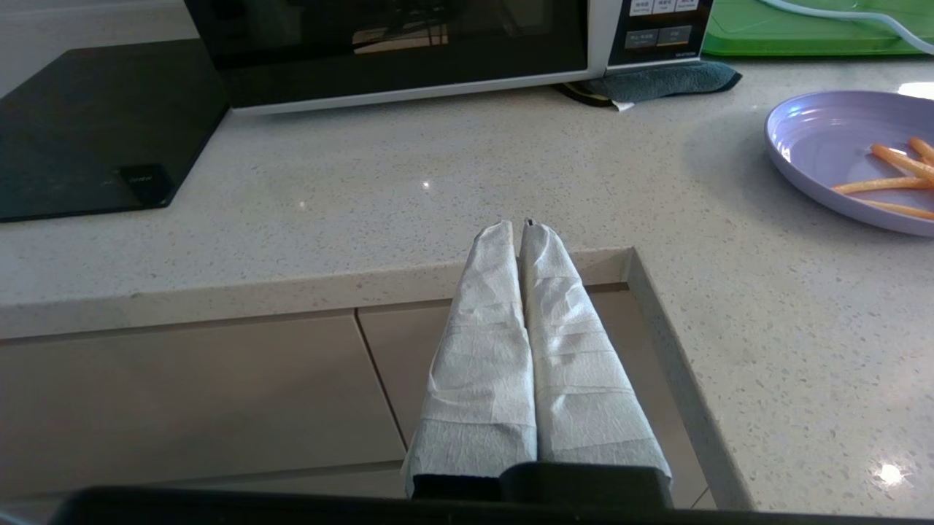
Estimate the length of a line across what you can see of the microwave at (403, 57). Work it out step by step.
Physical span ~ 47.4 cm
Endpoints: (210, 57), (698, 57)
Span in the image = 698 - 210 = 488 px
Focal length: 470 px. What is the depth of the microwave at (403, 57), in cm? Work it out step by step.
Distance = focal length * physical span / span in the image = 470 * 47.4 / 488 = 45.7 cm
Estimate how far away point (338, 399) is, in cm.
43.9
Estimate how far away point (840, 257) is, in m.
0.32
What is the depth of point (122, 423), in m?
0.43
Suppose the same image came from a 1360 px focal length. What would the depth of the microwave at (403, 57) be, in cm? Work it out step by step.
Distance = focal length * physical span / span in the image = 1360 * 47.4 / 488 = 132.1 cm
